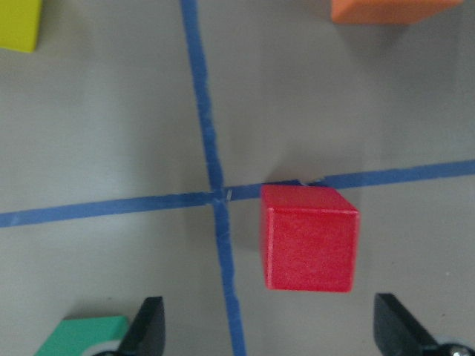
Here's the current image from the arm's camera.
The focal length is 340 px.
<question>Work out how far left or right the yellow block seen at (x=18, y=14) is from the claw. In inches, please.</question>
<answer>left by 6.0</answer>
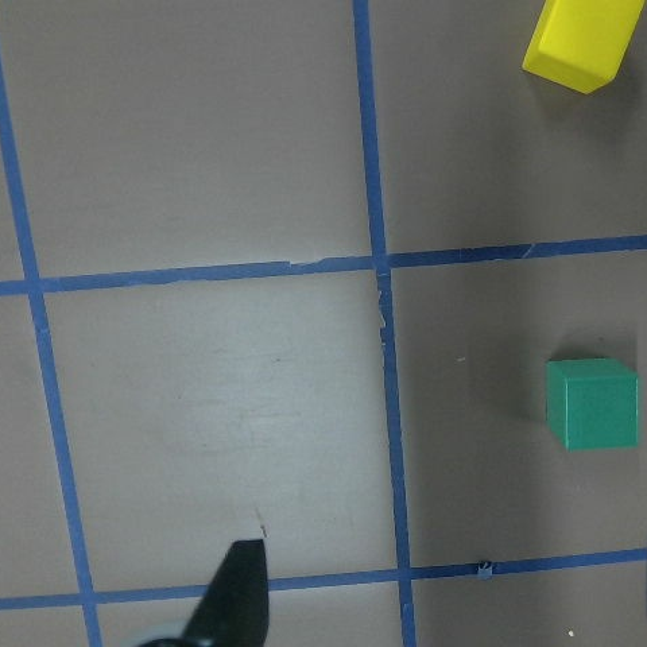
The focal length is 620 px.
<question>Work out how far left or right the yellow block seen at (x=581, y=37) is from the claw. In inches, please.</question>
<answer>right by 3.5</answer>
